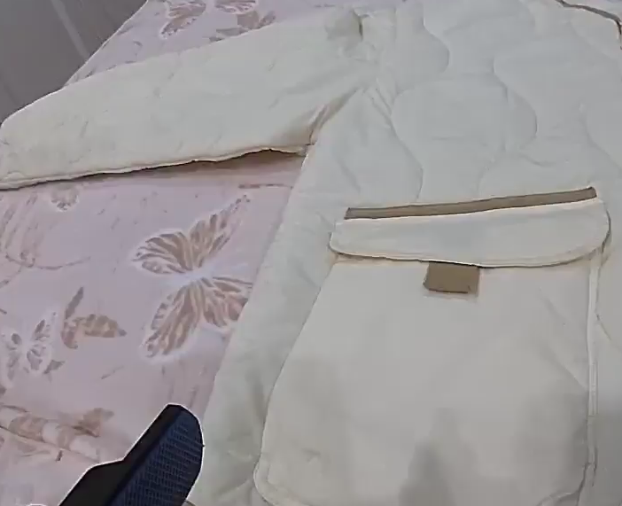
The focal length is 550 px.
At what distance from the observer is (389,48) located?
44.4 cm

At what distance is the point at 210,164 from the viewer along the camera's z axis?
0.447 metres

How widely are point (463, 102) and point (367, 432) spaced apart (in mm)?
256

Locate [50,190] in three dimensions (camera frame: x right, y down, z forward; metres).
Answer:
(-0.259, -0.059, 0.492)

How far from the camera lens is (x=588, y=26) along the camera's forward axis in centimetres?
41.7

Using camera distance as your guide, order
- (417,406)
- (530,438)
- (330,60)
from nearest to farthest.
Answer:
(530,438) < (417,406) < (330,60)

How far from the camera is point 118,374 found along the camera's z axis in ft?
1.092

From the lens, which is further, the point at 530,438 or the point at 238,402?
the point at 238,402

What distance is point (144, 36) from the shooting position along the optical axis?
2.164 feet

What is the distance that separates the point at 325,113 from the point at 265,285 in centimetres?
15.8

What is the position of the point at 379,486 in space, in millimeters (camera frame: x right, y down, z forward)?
(27, 103, 223)

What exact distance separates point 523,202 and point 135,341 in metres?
0.262

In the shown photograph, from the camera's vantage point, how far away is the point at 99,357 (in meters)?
0.346

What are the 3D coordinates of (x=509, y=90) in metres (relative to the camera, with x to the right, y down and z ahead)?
(0.146, -0.123, 0.378)

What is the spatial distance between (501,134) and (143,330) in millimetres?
275

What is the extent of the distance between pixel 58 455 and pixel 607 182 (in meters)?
0.386

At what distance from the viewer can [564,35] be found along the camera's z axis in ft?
1.353

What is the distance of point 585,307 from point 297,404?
0.152 meters

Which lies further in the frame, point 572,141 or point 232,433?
point 572,141

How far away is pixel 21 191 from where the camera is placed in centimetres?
50.9

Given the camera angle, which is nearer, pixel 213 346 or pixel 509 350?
pixel 509 350

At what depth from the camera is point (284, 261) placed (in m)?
0.322

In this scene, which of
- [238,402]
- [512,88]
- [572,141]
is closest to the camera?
[238,402]
